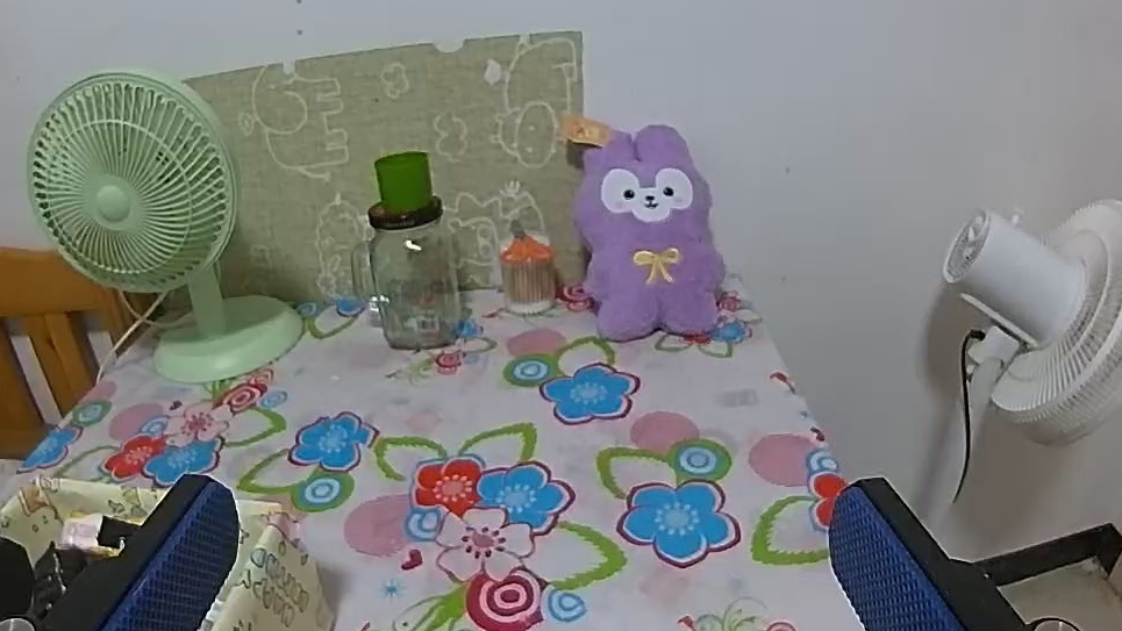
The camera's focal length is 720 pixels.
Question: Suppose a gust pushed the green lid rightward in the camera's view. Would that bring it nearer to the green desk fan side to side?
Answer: no

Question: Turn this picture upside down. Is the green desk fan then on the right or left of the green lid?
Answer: right

